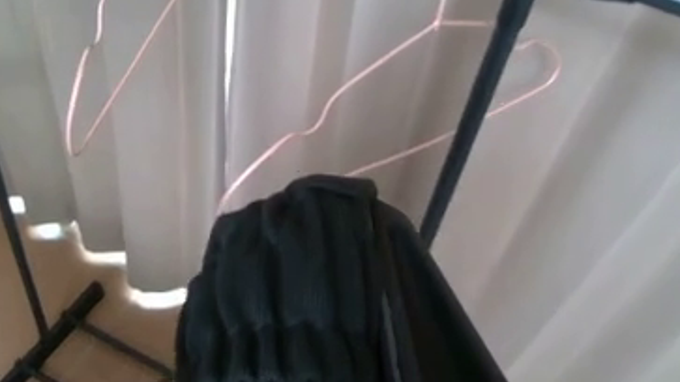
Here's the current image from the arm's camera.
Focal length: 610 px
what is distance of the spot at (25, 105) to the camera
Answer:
Roughly 4.6 feet
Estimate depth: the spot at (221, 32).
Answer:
Roughly 3.2 feet
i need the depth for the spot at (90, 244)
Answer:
Roughly 5.3 feet
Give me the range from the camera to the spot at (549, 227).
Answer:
Roughly 3.1 feet
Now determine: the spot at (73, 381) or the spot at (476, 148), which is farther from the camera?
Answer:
The spot at (73, 381)
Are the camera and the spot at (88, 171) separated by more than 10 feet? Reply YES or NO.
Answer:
NO
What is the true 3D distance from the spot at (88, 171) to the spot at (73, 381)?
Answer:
Roughly 1.7 feet
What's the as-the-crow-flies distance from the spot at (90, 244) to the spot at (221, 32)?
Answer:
Roughly 3.0 feet
